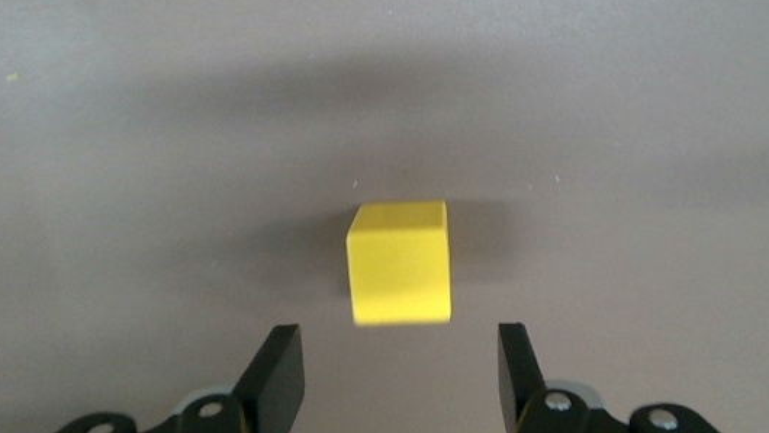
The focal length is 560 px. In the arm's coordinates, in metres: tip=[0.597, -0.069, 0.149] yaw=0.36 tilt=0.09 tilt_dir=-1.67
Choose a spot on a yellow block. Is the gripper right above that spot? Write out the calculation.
Yellow block: at (398, 239)
Where the gripper would land: (422, 215)
Gap right in the picture ≈ -0.011 m
Gap up in the picture ≈ -0.007 m
Picture right, in the arm's axes = (cos(yaw), sin(yaw)) = (cos(0.36), sin(0.36)) = (0.936, 0.352)
Picture up, in the arm's axes = (-sin(yaw), cos(yaw)) = (-0.352, 0.936)
Move = gap right * picture right + gap up * picture up = -0.011 * (0.936, 0.352) + (-0.007) * (-0.352, 0.936) = (-0.008, -0.010) m
Target = tip + move = (0.597, -0.069) + (-0.008, -0.010) = (0.589, -0.079) m
Distance to move = sqrt((-0.008)^2 + (-0.010)^2) = 0.013 m
Lined up (within 0.02 m)? 0.013 < 0.02, so yes
